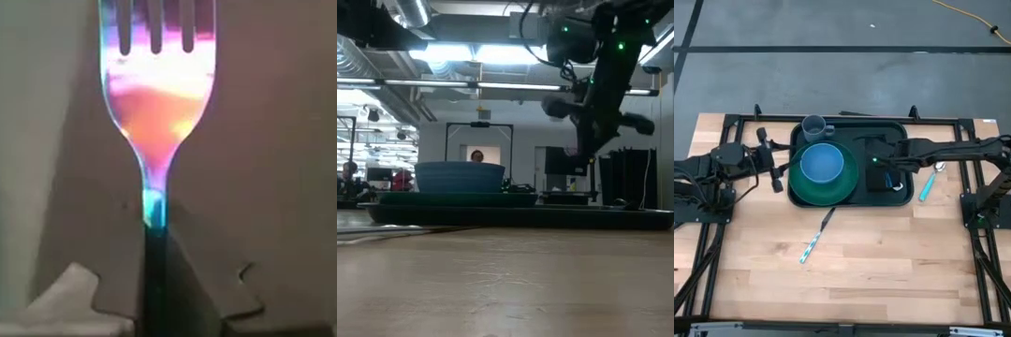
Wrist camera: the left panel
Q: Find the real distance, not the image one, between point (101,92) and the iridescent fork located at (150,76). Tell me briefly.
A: I get 12.2 cm.
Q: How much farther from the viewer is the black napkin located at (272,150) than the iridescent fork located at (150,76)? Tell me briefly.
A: Just about 11.1 cm.
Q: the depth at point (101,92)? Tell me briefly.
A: Estimated at 22.3 cm.
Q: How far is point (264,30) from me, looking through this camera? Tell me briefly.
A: Around 22.7 cm.
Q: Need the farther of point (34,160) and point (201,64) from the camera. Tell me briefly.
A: Looks like point (34,160).
